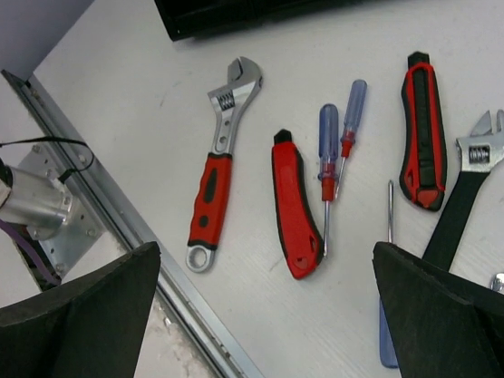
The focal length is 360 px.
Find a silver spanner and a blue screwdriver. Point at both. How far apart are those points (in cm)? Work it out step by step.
Silver spanner: at (231, 99), depth ≈ 41.5 cm
Blue screwdriver: at (328, 114), depth ≈ 36.6 cm
Difference in the image plane ≈ 10.9 cm
Depth difference = 41.5 - 36.6 = 4.9 cm
Total distance = sqrt(difference in the image plane^2 + depth difference^2) = sqrt(10.9^2 + 4.9^2) = 12.0 cm
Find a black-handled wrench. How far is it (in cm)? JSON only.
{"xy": [487, 146], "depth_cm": 31.1}
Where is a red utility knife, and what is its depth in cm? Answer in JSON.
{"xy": [302, 241], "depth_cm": 33.6}
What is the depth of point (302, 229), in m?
0.34
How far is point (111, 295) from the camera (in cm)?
10.5
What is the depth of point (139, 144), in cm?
46.2
